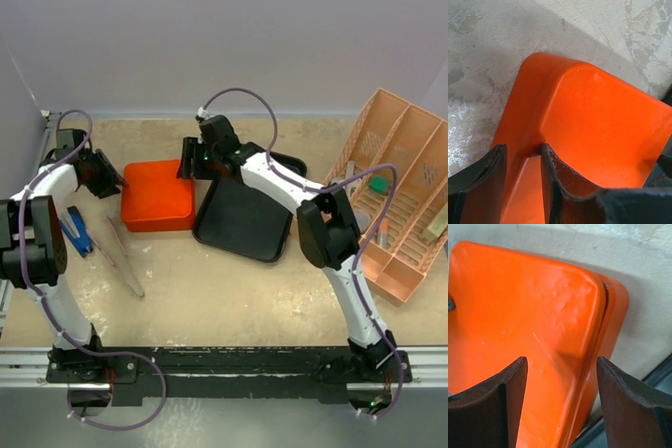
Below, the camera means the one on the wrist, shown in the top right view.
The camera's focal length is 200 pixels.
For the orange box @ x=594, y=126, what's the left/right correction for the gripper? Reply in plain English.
Laterally, the orange box @ x=594, y=126 lies away from the gripper tips by 5.8 cm right.
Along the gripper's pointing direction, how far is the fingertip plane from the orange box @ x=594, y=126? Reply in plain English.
The approach depth from the fingertips to the orange box @ x=594, y=126 is about 2.2 cm.
